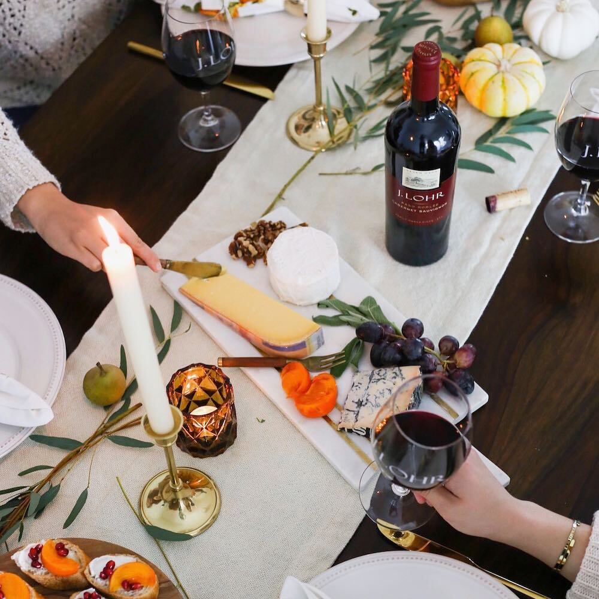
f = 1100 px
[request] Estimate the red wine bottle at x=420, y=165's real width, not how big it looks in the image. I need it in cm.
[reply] 7 cm
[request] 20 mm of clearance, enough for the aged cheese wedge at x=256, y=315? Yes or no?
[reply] no
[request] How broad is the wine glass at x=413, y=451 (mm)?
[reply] 79 mm
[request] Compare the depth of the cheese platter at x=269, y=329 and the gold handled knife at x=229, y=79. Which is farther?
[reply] the gold handled knife
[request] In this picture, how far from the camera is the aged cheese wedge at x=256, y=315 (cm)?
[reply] 116 cm
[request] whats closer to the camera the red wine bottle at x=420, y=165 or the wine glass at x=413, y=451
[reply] the wine glass
